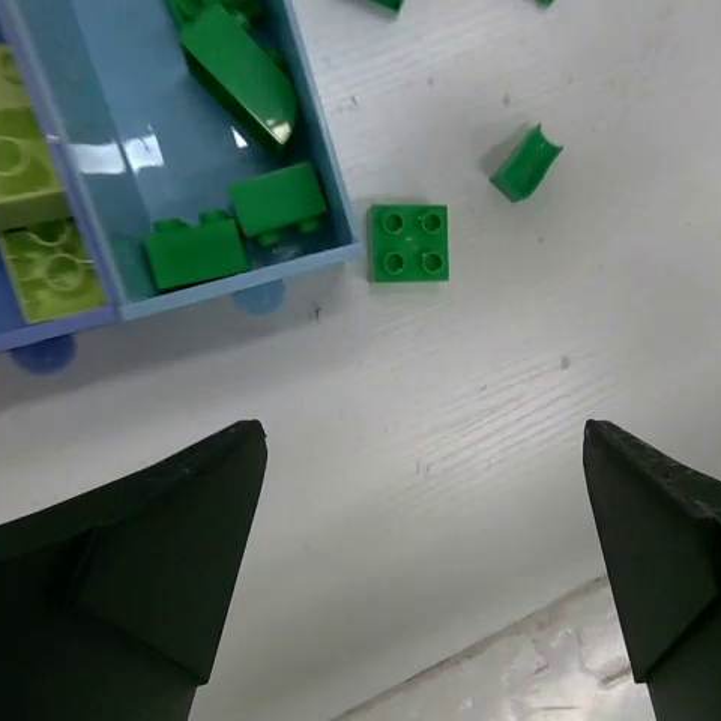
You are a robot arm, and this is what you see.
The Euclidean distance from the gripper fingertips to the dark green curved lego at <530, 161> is 159 millimeters.
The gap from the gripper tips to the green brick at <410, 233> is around 117 millimeters.
